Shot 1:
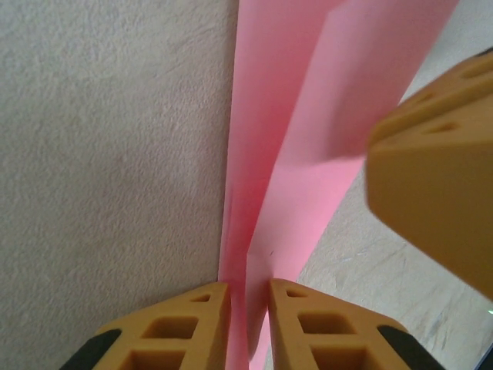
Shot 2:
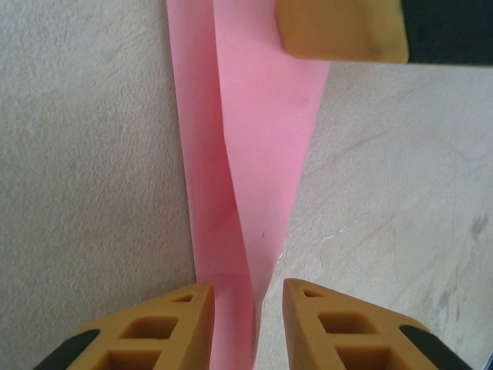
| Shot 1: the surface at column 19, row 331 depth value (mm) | 66 |
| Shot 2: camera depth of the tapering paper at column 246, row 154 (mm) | 97 |
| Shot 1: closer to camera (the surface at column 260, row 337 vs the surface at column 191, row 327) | surface at column 191, row 327 |
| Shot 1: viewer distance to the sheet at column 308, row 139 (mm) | 92 |
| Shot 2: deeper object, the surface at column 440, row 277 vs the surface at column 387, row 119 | surface at column 440, row 277 |
